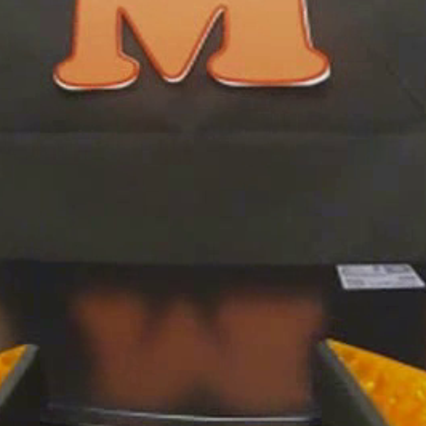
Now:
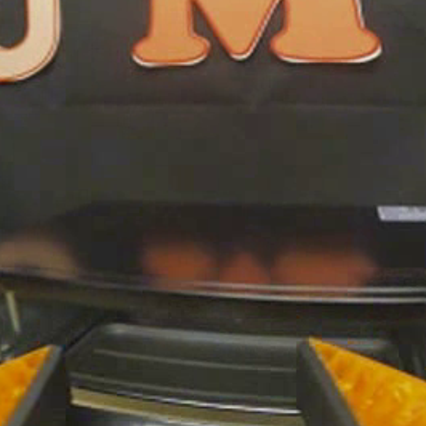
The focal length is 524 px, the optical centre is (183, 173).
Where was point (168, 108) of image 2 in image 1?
[94, 136]
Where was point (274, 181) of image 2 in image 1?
[211, 216]
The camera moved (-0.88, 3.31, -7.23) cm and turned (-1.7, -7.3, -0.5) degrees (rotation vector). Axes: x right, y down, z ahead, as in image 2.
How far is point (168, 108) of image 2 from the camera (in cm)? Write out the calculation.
In image 1: (94, 136)
Lens distortion: too large to triangulate
Depth by eye: about 83.1 cm
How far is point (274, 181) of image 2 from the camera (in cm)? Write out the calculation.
In image 1: (211, 216)
Lens distortion: too large to triangulate
Depth by eye: about 79.3 cm
